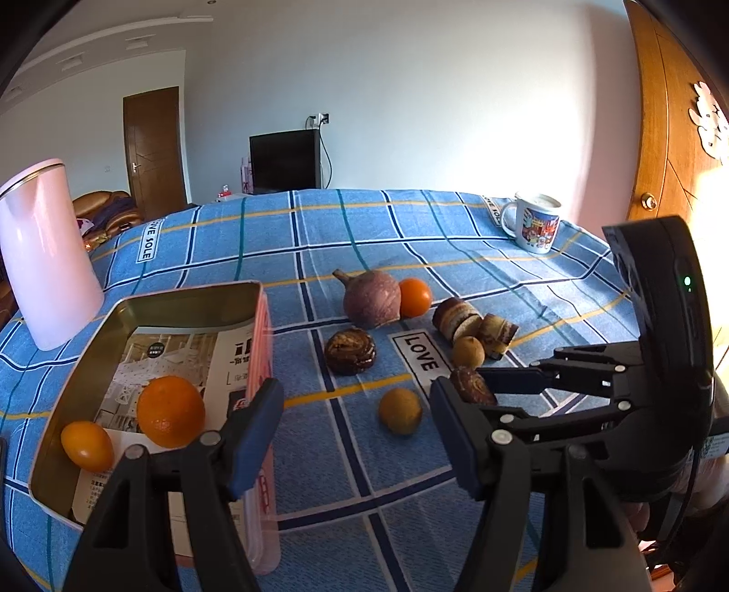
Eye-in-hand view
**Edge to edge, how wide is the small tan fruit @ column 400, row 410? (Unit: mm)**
Somewhere near 26mm.

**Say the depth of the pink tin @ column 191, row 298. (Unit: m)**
The camera is 0.208m from the pink tin @ column 191, row 298.

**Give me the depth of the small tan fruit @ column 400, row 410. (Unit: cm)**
14.8cm, roughly.

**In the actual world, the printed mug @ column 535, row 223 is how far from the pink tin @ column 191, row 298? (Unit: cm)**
They're about 50.2cm apart.

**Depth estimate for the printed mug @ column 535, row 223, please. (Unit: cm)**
It's 38.9cm away.

